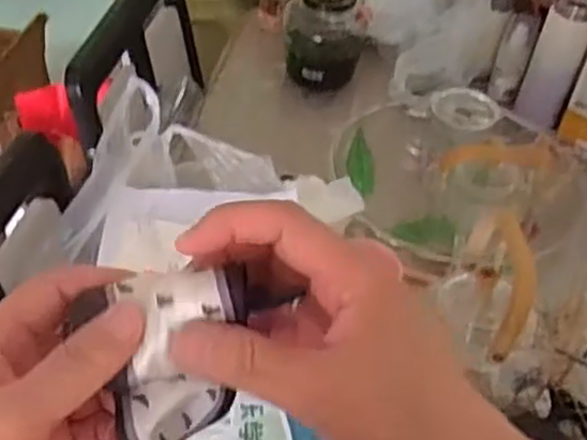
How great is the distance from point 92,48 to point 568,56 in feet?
2.17

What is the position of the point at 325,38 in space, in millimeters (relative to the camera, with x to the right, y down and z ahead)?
(45, -275, 1233)

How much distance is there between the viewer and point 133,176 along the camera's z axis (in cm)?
85.5

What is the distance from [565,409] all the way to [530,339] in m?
0.07

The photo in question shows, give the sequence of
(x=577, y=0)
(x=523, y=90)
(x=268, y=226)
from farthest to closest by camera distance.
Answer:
(x=523, y=90) > (x=577, y=0) > (x=268, y=226)

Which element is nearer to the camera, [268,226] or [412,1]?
[268,226]

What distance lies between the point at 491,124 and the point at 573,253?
200mm

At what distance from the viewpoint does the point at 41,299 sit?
0.29m

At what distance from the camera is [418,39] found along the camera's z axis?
4.187 ft

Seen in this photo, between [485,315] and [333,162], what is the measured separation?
1.447 ft

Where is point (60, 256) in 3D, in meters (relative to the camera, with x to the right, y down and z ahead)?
(-0.238, 0.037, 0.785)

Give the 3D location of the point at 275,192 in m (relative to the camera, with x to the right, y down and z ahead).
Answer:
(-0.022, -0.030, 0.901)

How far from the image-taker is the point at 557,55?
1174 mm

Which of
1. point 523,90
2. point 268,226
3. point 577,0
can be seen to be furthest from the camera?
point 523,90

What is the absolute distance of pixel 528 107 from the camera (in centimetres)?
123.7

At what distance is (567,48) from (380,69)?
0.27m

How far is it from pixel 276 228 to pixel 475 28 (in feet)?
3.32

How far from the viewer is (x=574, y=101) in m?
1.19

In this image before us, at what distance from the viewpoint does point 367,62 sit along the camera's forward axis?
1.29 metres

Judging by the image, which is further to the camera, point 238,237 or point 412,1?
point 412,1

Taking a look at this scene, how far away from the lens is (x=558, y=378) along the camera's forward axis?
797 millimetres

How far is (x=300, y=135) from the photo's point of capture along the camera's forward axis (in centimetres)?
119.9

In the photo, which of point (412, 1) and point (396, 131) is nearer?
point (396, 131)
